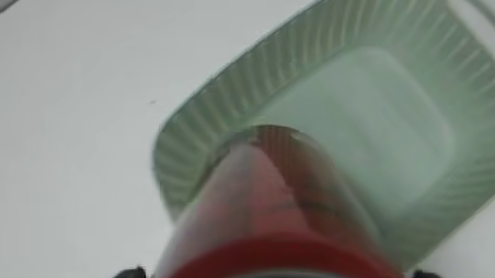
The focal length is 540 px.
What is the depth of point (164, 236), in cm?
38.2
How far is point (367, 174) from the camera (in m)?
0.39
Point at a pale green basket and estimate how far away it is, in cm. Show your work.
Position in the image: (484, 76)
Edge pixels: (268, 35), (437, 244)
Span in the image = sqrt((437 - 268)^2 + (244 - 35)^2) = 269 px
Physical span ≈ 18.0 cm
Distance = focal length * physical span / span in the image = 540 * 18.0 / 269 = 36.1 cm
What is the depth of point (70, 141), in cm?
39.2
